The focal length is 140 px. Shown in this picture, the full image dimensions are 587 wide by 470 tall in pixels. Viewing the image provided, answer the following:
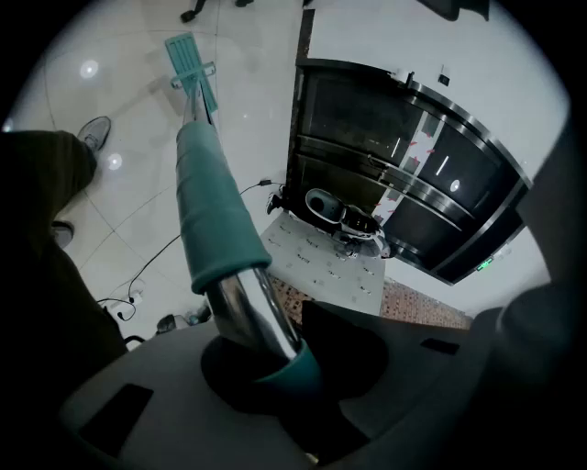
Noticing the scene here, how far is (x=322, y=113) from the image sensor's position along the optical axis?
114.4 cm

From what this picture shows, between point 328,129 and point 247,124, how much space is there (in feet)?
2.98

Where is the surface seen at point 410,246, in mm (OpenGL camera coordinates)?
(1737, -160, -1715)

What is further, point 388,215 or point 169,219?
point 388,215

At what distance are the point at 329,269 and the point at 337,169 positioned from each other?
1198 mm

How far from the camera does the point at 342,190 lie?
1668 mm

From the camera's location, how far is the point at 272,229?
1.86 meters

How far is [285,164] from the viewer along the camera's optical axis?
1.55 m

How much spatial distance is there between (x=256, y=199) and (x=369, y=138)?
4.326 feet

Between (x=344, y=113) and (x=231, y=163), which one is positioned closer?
(x=231, y=163)

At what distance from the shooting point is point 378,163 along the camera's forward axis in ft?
4.07

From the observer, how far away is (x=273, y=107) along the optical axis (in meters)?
0.88

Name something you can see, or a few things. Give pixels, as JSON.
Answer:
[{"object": "chrome pole", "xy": [249, 307]}]

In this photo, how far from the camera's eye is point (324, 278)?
1.53 m

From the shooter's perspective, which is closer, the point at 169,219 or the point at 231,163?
the point at 169,219

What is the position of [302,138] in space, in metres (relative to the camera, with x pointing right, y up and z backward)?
(0.092, 1.134, -1.410)

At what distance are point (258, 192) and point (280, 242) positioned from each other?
69.4 centimetres

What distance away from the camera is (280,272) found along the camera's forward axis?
4.978ft
